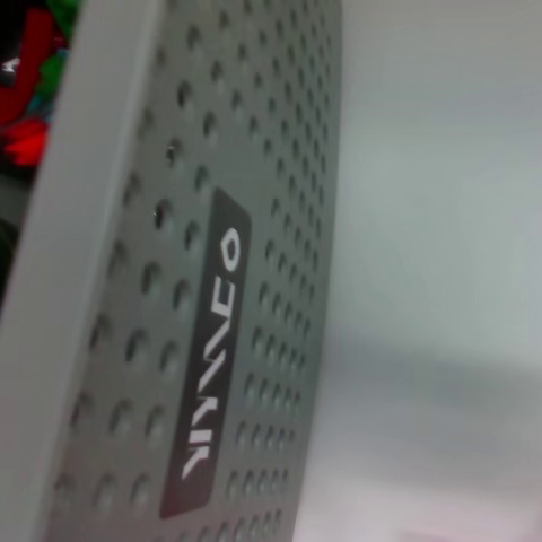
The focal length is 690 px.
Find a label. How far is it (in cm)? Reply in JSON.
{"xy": [197, 443], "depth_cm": 12.3}
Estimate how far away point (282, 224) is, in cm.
16.6
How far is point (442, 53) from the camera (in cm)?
24.8
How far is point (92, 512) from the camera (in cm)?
9.2
